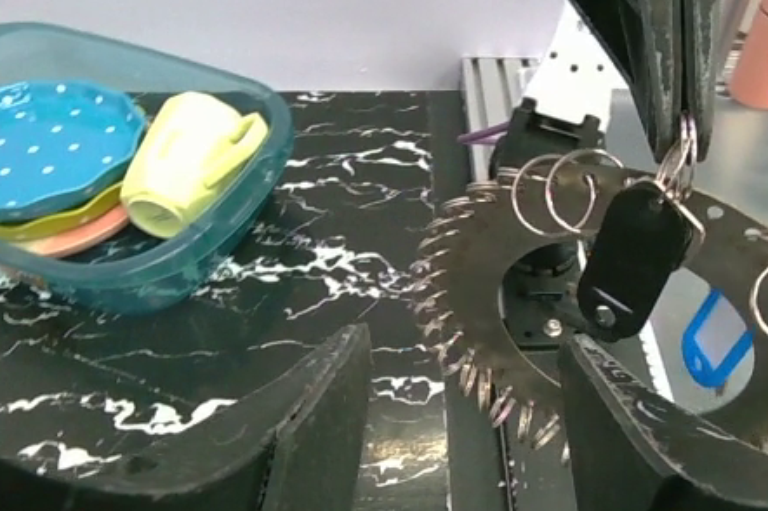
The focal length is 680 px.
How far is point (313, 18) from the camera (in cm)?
73.9
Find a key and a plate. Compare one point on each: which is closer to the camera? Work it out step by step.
Key: pixel (642, 244), depth: about 17.6 cm
Plate: pixel (19, 152), depth: about 58.7 cm
Comparison: 17.6 < 58.7
Closer to the camera: key
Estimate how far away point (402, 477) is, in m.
0.458
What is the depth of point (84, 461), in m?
0.451
